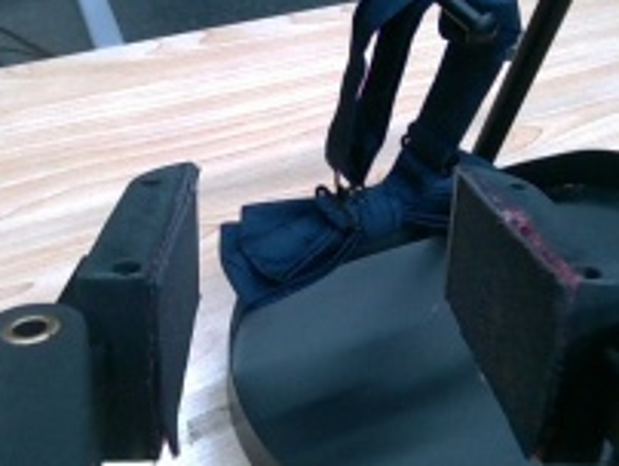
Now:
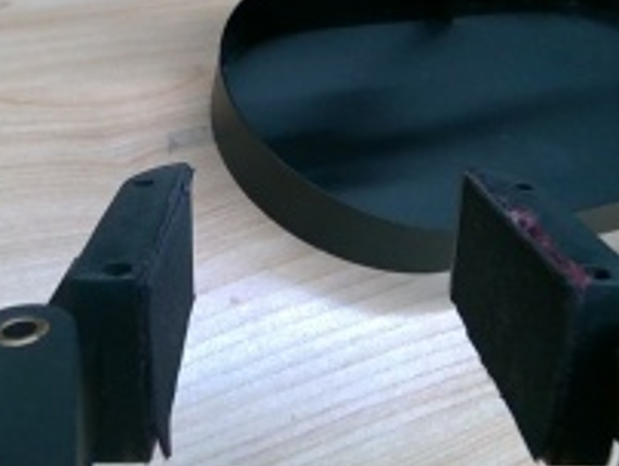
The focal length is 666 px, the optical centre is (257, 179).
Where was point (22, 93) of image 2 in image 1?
hidden
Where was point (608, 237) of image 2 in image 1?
out of view
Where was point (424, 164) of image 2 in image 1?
[439, 421]
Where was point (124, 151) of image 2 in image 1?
hidden
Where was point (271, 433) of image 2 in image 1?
out of view
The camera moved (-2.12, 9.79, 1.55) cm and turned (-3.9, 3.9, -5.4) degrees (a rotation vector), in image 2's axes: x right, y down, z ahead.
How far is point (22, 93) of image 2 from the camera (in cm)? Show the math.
Match in image 1: hidden, so can't triangulate
Depth ≈ 26.7 cm
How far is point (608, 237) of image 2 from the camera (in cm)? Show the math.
Match in image 1: out of view, so can't triangulate
Depth ≈ 28.0 cm
